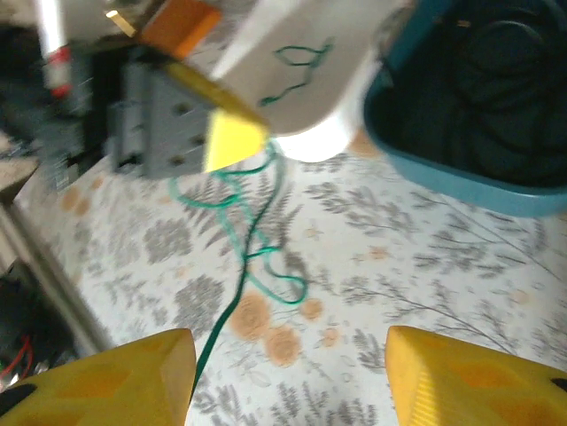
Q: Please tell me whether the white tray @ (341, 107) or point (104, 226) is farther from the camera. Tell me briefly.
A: Point (104, 226), I'd say.
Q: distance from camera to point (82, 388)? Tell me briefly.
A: Roughly 6.8 centimetres from the viewpoint.
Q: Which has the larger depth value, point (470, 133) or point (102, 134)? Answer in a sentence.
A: My answer is point (470, 133).
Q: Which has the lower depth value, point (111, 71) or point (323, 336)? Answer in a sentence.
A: Point (111, 71) is in front.
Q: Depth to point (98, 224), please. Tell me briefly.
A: 44.5 centimetres, roughly.
